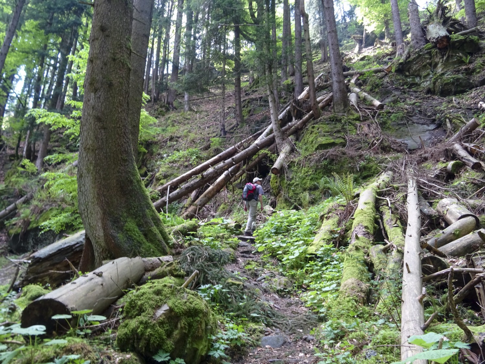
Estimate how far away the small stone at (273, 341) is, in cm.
408.6
